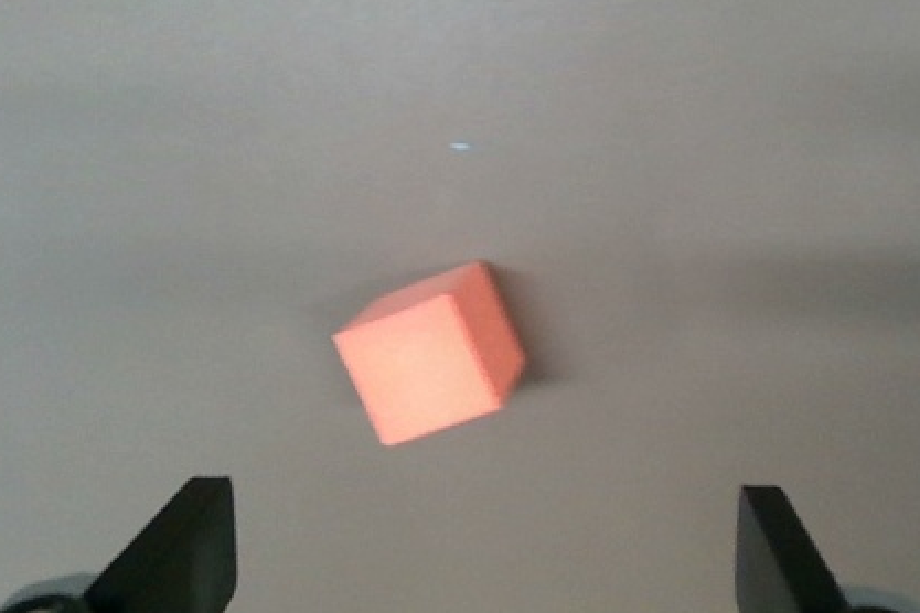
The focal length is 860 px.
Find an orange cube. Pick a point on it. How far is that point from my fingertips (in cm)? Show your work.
Where the fingertips would meet: pixel (487, 528), depth ~ 16.4 cm
Orange cube: pixel (433, 356), depth ~ 37.3 cm
Forward = object depth - fingertip depth = 37.3 - 16.4 = 20.9 cm
Right of the fingertips ~ -3.6 cm
Down from the fingertips ~ 0.3 cm
Total distance = sqrt(forward**2 + right**2 + down**2) = sqrt(20.9**2 + (-3.6)**2 + 0.3**2) = 21.2 cm
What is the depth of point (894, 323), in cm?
40.8
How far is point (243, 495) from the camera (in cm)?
47.5
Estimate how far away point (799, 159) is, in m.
0.397
